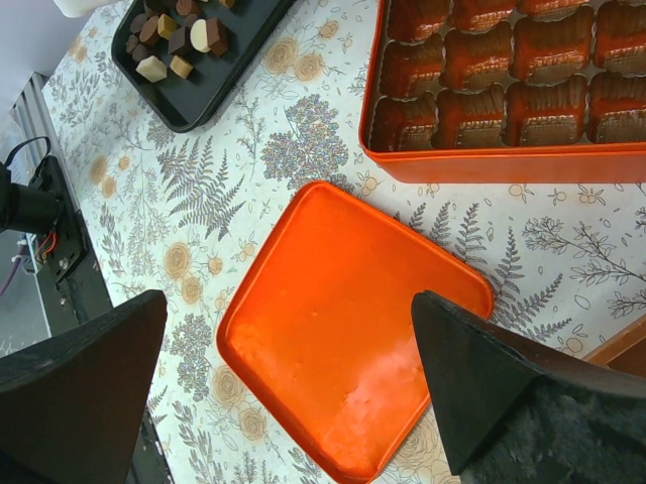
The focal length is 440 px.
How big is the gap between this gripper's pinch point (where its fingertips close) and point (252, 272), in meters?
0.254

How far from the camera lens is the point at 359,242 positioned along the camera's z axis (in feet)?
1.161

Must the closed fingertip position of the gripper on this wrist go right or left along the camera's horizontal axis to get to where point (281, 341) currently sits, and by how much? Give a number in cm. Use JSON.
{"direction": "left", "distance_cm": 2.5}

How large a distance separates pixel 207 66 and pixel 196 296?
0.262 meters

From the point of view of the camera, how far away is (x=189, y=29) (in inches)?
19.71

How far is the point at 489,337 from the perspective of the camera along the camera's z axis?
100mm

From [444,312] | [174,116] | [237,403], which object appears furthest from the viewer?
[174,116]

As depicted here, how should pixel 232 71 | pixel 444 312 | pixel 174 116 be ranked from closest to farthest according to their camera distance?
1. pixel 444 312
2. pixel 232 71
3. pixel 174 116

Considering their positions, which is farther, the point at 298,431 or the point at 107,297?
the point at 107,297

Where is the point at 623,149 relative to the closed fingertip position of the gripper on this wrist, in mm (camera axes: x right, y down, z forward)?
(166, -68, 86)

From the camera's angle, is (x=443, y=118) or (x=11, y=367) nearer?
(x=11, y=367)

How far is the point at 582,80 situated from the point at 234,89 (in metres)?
0.321

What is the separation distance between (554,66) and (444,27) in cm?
7.8

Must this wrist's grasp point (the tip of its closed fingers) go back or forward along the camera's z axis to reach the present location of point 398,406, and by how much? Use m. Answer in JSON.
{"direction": "forward", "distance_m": 0.168}

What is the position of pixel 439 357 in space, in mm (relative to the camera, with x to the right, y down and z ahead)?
(33, 33, 126)

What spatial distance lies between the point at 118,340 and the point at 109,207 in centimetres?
48.9

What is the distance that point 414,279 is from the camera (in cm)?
32.8

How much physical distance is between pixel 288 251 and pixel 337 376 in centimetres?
11.5

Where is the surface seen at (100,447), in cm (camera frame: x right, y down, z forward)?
(-5.1, 4.7, 9.6)

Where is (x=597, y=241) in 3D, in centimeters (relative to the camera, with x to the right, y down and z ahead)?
(16.9, 0.0, 28.1)

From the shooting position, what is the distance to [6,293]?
628 millimetres

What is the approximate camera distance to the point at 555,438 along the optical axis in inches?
2.84

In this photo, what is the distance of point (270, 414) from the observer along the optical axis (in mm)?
370

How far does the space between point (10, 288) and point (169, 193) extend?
353mm

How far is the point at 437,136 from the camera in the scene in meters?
0.320

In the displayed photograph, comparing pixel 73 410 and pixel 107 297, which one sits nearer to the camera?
pixel 73 410

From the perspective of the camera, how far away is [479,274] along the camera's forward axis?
30.3cm
